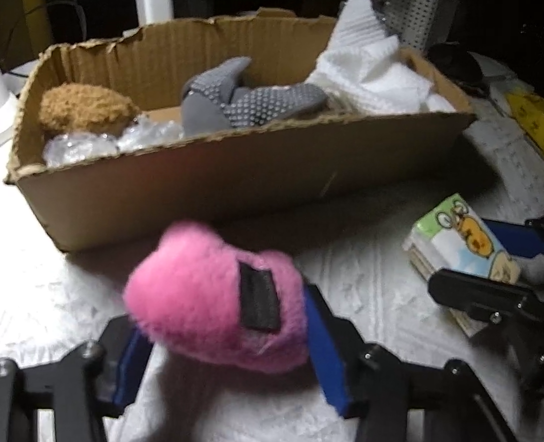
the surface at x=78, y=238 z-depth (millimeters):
124
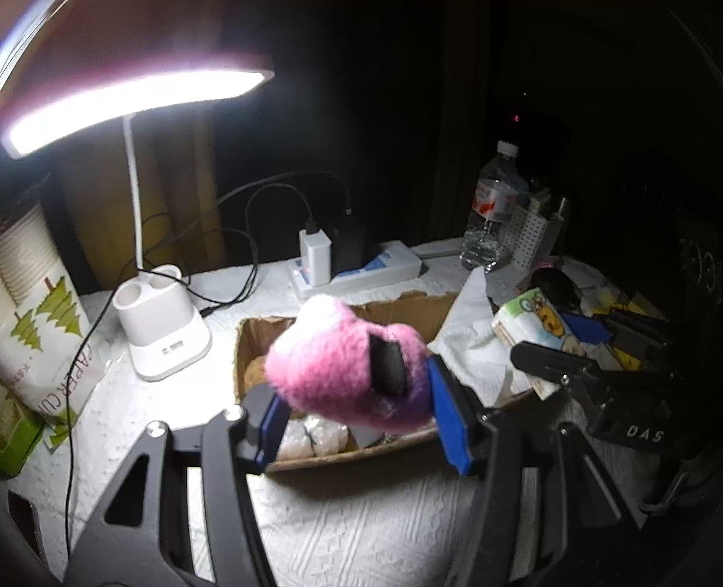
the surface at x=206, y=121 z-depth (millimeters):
319
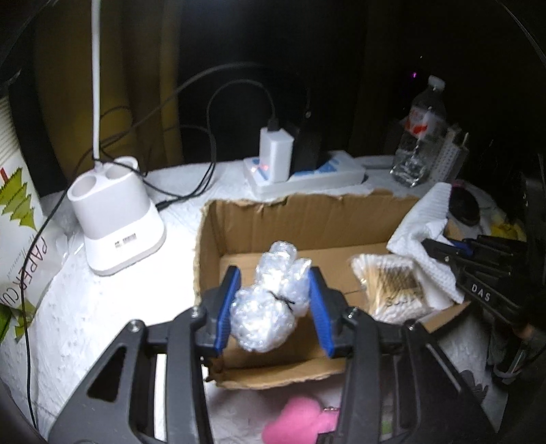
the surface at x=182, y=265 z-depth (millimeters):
188
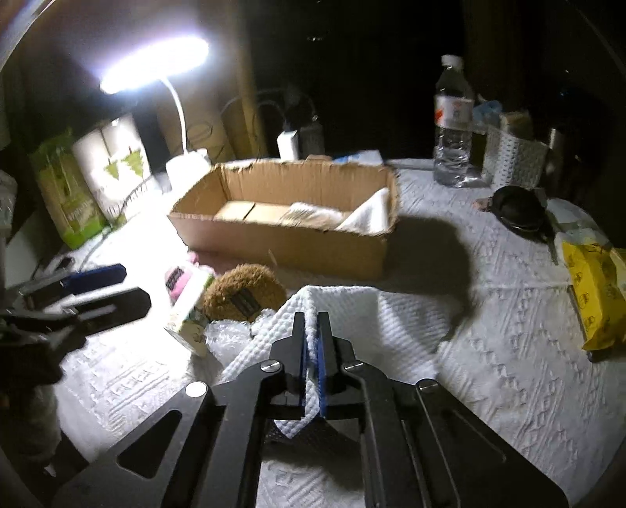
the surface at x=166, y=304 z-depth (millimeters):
235
